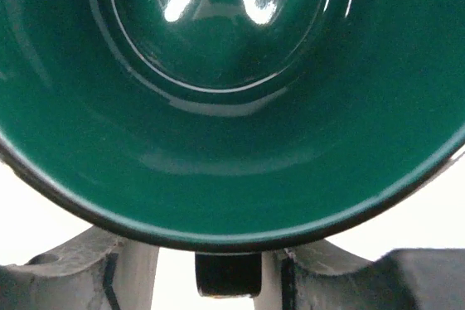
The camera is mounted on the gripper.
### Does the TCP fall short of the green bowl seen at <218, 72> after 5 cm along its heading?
no

